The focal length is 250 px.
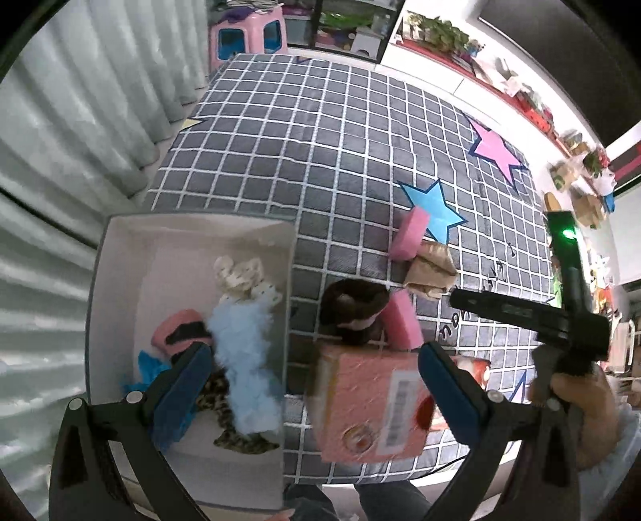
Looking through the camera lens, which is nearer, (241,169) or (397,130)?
(241,169)

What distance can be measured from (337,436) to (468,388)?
95mm

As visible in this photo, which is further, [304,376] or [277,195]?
[277,195]

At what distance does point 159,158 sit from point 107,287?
100.5cm

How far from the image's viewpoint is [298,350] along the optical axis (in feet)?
0.927

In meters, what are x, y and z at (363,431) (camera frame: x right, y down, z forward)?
(0.031, 0.101, 0.132)

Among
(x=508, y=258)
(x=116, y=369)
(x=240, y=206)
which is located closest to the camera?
(x=116, y=369)

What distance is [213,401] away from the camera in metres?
0.207

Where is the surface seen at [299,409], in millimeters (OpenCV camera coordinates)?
(-19, 163, 264)

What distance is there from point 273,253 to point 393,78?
0.483m

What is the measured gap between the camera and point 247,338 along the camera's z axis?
22.1cm

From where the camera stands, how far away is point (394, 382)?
141 mm

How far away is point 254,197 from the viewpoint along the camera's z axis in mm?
313

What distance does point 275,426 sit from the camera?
18.8cm

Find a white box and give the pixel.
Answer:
(192, 236)

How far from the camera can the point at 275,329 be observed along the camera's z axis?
0.232 m

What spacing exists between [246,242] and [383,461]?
0.826 ft

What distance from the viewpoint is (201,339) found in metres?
0.221
